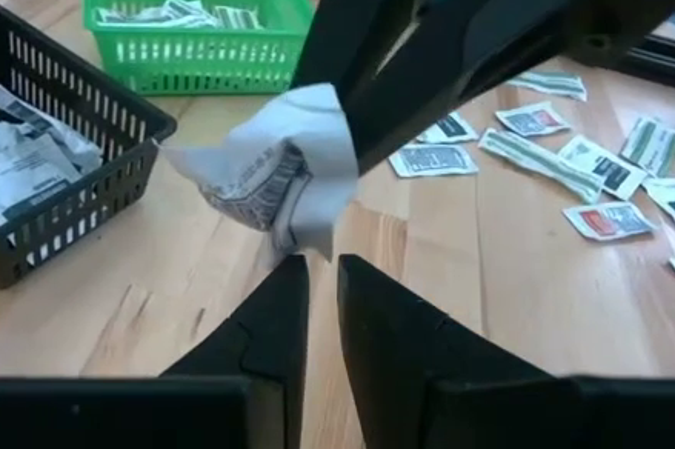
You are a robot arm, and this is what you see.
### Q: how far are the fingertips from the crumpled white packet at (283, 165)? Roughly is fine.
Approximately 3 cm.

